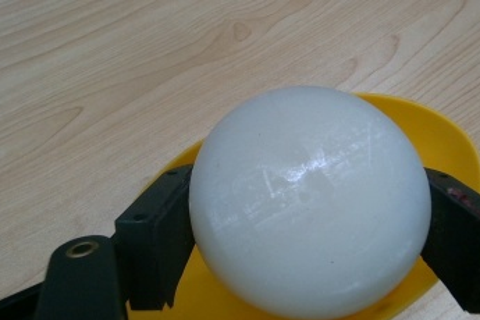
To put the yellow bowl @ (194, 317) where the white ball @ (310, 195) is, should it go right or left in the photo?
Right.

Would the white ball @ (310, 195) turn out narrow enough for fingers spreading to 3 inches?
Yes.

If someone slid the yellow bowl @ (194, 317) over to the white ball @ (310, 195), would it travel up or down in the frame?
Up.

